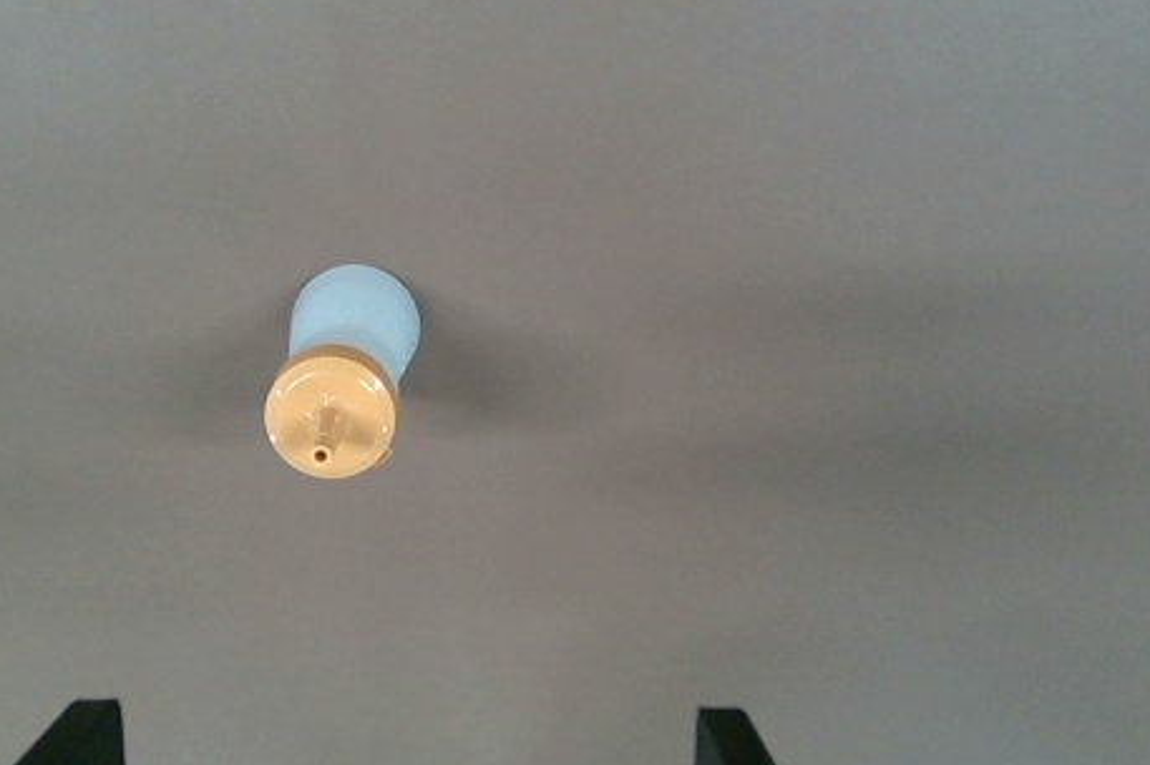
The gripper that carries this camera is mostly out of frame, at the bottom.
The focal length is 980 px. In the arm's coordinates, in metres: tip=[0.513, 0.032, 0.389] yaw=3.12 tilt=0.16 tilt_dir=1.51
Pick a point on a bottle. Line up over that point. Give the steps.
Bottle: pixel (343, 371)
Going straight down, the gripper lands at: (458, 291)
Error right in the image ~ -0.043 m
Error up in the image ~ -0.002 m
Image right, in the arm's axes = (cos(yaw), sin(yaw)) = (cos(3.12), sin(3.12)) = (-1.000, 0.022)
Image up, in the arm's axes = (-sin(yaw), cos(yaw)) = (-0.022, -1.000)
Move = error right * image right + error up * image up = -0.043 * (-1.000, 0.022) + (-0.002) * (-0.022, -1.000) = (0.043, 0.001) m
New position = tip + move = (0.513, 0.032) + (0.043, 0.001) = (0.556, 0.033) m
Distance to move = sqrt(0.043**2 + 0.001**2) = 0.043 m
Lined up before the move (within 0.02 m)? 0.043 >= 0.02, so no
